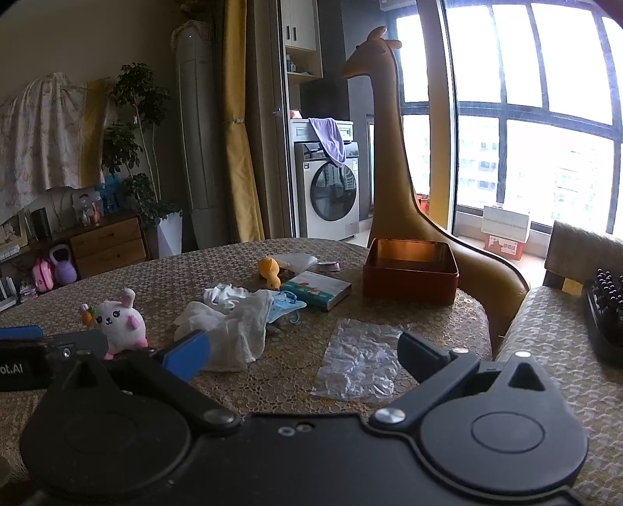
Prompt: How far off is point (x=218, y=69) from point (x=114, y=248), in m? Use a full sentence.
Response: A straight line from point (x=114, y=248) to point (x=218, y=69) would be 1.332 m long.

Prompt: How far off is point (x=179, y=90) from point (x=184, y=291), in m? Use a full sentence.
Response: A straight line from point (x=184, y=291) to point (x=179, y=90) would be 1.665 m long.

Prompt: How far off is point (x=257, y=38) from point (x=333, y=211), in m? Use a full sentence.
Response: A straight line from point (x=333, y=211) to point (x=257, y=38) would be 1.408 m long.

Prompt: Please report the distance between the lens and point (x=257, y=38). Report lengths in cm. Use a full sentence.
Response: The distance from the camera to point (x=257, y=38) is 139.6 cm.

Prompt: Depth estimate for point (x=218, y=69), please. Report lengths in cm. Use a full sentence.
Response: The range from the camera to point (x=218, y=69) is 149.4 cm.

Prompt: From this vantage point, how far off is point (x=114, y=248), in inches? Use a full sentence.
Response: From the viewpoint of this photo, point (x=114, y=248) is 61.1 in away.

